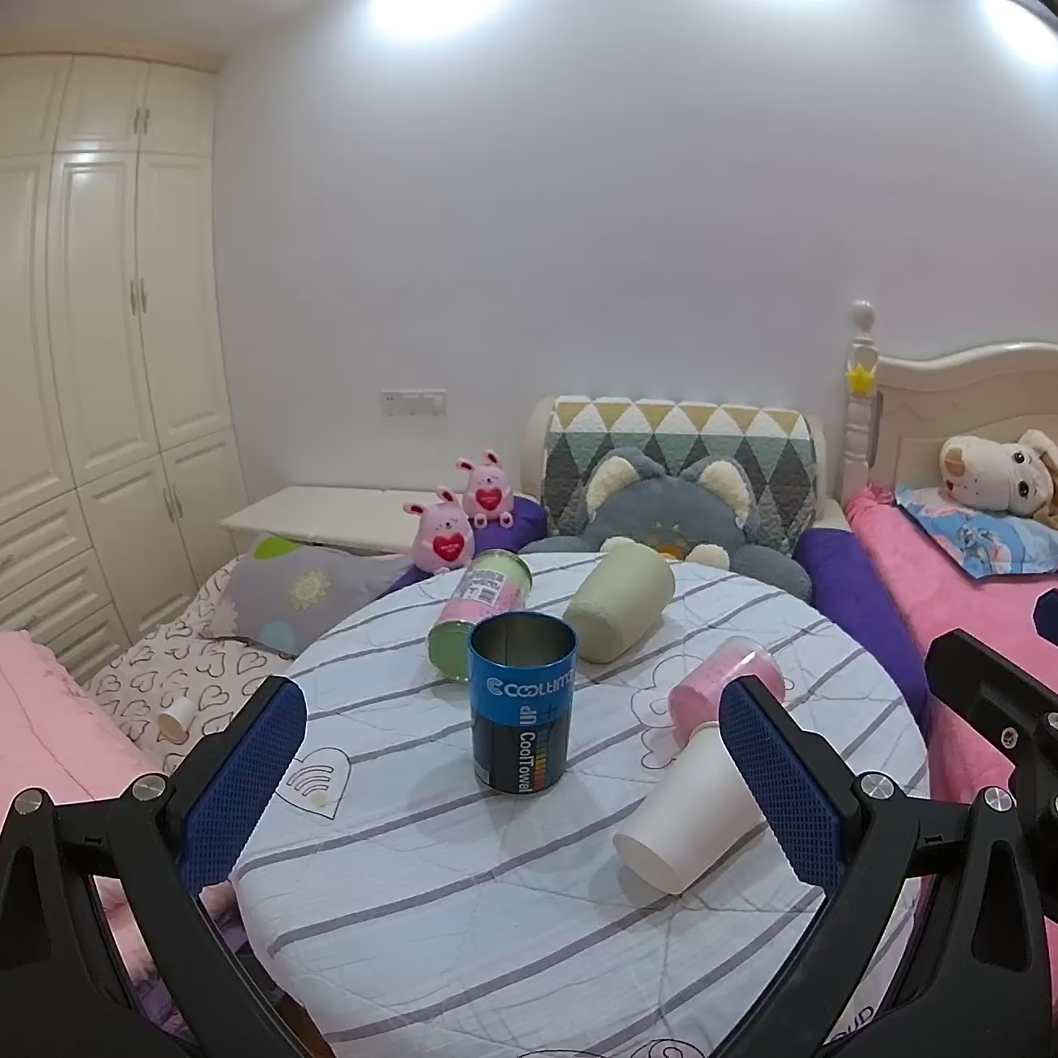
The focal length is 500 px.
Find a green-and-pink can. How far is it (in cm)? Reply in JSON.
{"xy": [495, 585], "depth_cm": 42.7}
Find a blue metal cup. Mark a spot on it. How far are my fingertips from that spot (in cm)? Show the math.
Where the fingertips would meet: pixel (508, 665), depth ≈ 13.1 cm
Blue metal cup: pixel (522, 652), depth ≈ 31.7 cm
Forward = object depth − fingertip depth = 31.7 − 13.1 = 18.6 cm
Right of the fingertips ≈ 0.8 cm
Down from the fingertips ≈ 4.1 cm
Straight-line distance = √(forward² + right² + down²) = √(18.6² + 0.8² + 4.1²) = 19.1 cm
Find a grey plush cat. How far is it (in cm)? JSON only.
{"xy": [698, 516], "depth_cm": 94.5}
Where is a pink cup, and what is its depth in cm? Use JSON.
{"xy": [693, 703], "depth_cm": 30.0}
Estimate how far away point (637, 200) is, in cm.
100.9
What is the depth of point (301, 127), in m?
1.19
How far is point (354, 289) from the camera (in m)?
1.38
